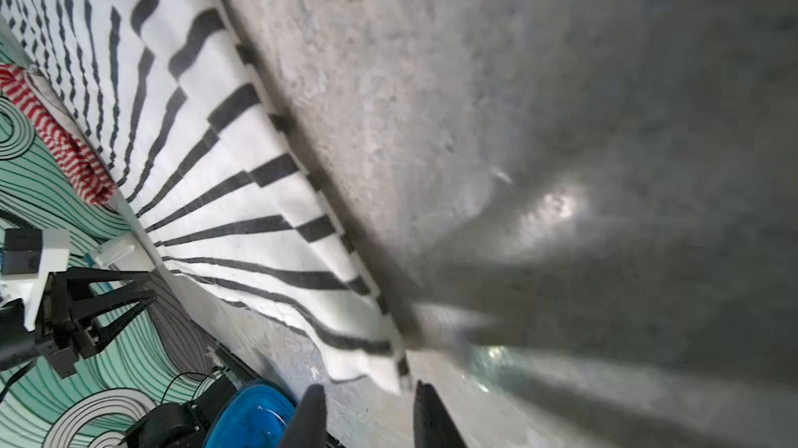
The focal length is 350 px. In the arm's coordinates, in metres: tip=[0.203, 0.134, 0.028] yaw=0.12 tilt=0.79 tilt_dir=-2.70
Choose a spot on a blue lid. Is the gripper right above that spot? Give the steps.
Blue lid: pixel (251, 447)
Where the gripper would land: (390, 370)
Gap right in the image ≈ -0.005 m
Gap up in the image ≈ 0.020 m, after correcting for the viewing angle (in raw pixels, the point is below the landing spot)
Image right, in the arm's axes = (cos(yaw), sin(yaw)) = (cos(0.12), sin(0.12)) = (0.993, 0.120)
Image up, in the arm's axes = (-sin(yaw), cos(yaw)) = (-0.120, 0.993)
Move = gap right * image right + gap up * image up = -0.005 * (0.993, 0.120) + 0.020 * (-0.120, 0.993) = (-0.007, 0.019) m
Target = tip + move = (0.203, 0.134) + (-0.007, 0.019) = (0.196, 0.153) m
Distance to move = sqrt((-0.007)^2 + 0.019^2) = 0.02025 m
Lined up (within 0.02 m)? 0.02025 >= 0.02, so no
